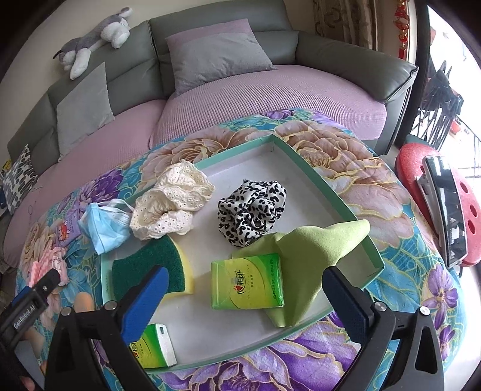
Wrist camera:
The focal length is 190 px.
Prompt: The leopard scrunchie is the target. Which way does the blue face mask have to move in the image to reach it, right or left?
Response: right

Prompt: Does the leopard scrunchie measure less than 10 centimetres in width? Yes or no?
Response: yes

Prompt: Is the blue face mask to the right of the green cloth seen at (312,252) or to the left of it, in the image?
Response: left

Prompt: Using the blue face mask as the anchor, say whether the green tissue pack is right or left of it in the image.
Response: right

